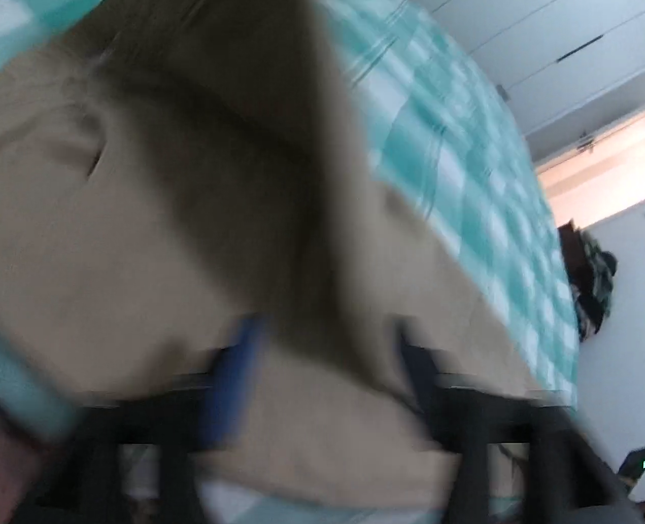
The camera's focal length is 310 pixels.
The surface at x=429, y=202 sits 39 cm from the camera.
Between the surface at x=583, y=163 and the surface at x=428, y=126, the nearer to the camera turns out to be the surface at x=428, y=126.
By my estimate, the surface at x=85, y=359 is 10 cm from the camera.
The Euclidean distance from the surface at x=429, y=202 to the surface at x=85, y=359 measures 40 cm.
The range from the camera to the surface at x=447, y=85 is 69 cm.
The estimated depth of the surface at x=348, y=32 from the camera is 41 cm.
